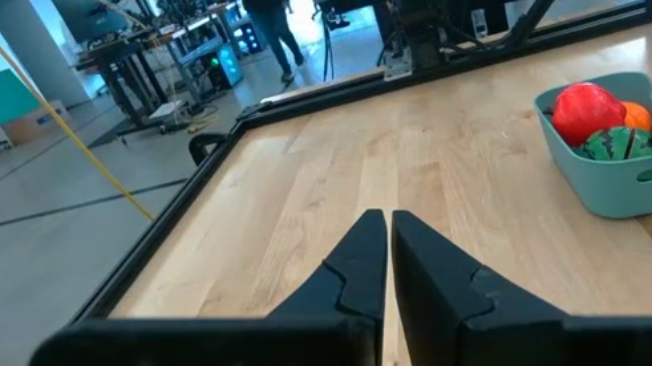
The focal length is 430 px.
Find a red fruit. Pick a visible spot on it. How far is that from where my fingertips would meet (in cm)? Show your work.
Where the fingertips would meet: at (391, 233), depth ≈ 11.0 cm
Red fruit: at (588, 108), depth ≈ 36.1 cm
Forward = object depth − fingertip depth = 36.1 − 11.0 = 25.1 cm
Right of the fingertips ≈ 19.1 cm
Down from the fingertips ≈ -6.1 cm
Distance = √(forward² + right² + down²) = √(25.1² + 19.1² + (-6.1)²) = 32.1 cm
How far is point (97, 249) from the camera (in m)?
2.669
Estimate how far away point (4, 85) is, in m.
5.477
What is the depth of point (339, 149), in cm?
62.4
